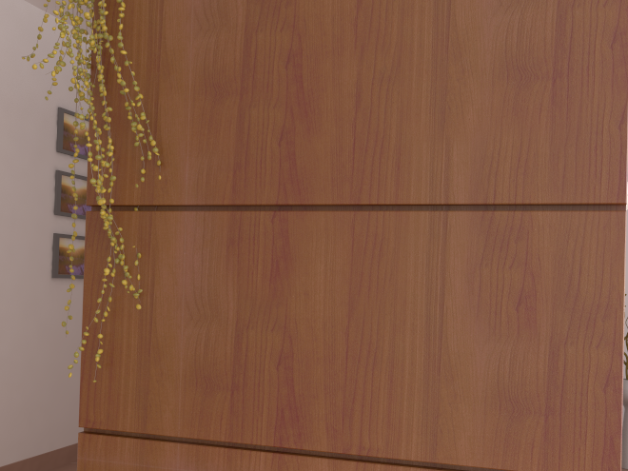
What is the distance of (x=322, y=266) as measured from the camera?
1.37 metres

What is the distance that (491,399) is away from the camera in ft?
4.22

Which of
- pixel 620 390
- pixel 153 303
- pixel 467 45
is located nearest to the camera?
pixel 620 390

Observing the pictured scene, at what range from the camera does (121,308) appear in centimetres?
147

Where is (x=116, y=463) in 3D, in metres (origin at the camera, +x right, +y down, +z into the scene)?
(-0.35, 0.40, 1.46)

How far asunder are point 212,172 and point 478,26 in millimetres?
488

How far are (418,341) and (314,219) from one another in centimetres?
26

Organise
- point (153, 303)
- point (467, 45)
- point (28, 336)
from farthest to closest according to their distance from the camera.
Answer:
point (28, 336)
point (153, 303)
point (467, 45)

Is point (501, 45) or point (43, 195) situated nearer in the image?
point (501, 45)

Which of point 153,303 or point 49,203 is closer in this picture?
point 153,303

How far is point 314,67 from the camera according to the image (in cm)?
140

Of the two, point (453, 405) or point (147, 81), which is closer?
point (453, 405)

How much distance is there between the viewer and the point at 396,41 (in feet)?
4.47

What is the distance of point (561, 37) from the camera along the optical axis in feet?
4.24

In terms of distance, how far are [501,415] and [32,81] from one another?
375 cm

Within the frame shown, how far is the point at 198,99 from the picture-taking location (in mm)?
1455

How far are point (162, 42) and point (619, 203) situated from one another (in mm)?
800

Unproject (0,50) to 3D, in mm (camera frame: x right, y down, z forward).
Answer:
(-1561, -920, 4144)

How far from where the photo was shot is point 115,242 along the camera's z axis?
4.80 ft

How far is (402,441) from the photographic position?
132cm

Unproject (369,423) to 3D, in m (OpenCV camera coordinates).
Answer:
(0.09, 0.30, 1.34)

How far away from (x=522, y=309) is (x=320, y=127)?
1.42 feet

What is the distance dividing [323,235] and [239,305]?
19 centimetres
